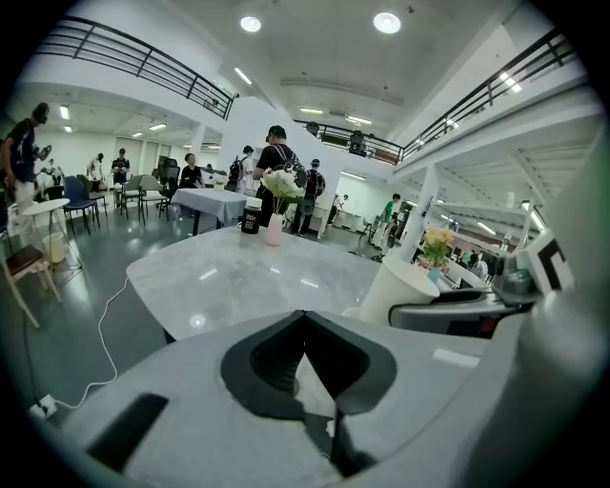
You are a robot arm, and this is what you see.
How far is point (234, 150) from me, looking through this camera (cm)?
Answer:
approx. 352.4 cm
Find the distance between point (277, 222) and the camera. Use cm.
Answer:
approx. 55.2 cm
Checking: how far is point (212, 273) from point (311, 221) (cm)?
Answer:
approx. 330.6 cm
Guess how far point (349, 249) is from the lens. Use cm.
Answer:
approx. 341.8 cm
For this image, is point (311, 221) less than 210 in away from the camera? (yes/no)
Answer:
yes
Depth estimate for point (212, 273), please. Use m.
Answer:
approx. 0.313 m
